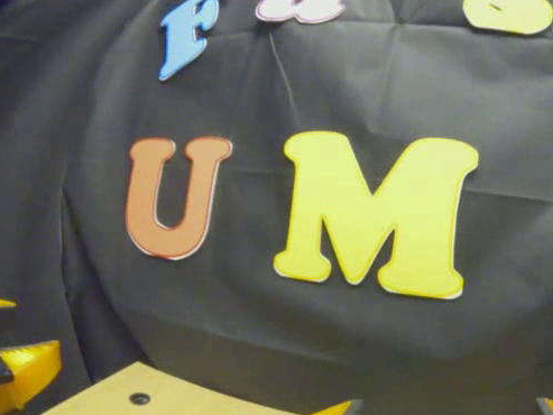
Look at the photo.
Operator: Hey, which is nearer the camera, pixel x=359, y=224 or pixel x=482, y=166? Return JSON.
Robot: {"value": "pixel x=482, y=166"}
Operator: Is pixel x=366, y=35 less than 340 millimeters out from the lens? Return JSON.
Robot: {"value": false}
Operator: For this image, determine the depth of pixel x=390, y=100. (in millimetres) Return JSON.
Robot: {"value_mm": 612}
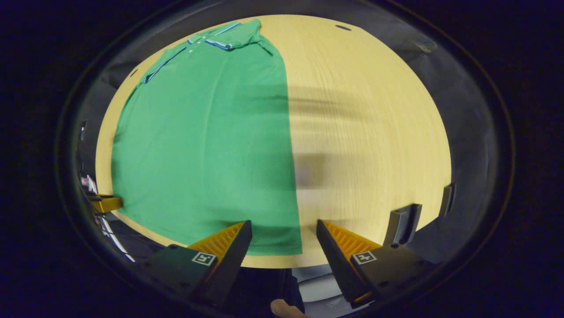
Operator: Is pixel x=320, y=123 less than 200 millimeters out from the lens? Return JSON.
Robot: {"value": true}
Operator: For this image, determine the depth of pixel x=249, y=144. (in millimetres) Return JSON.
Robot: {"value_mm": 138}
